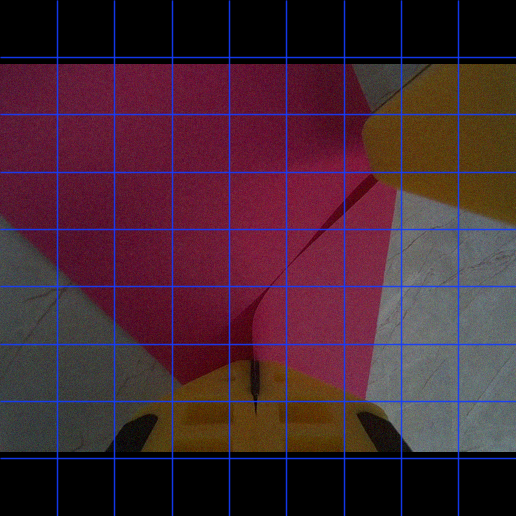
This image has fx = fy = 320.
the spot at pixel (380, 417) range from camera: 6.1 centimeters.
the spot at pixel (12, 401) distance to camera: 7.0 centimeters.
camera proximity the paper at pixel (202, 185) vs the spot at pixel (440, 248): The paper at pixel (202, 185).
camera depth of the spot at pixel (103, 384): 7.8 centimeters.
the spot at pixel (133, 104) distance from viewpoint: 7.1 centimeters.
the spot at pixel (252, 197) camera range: 8.6 centimeters.
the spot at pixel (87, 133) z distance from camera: 6.8 centimeters.
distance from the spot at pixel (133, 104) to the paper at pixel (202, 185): 2.4 centimeters.
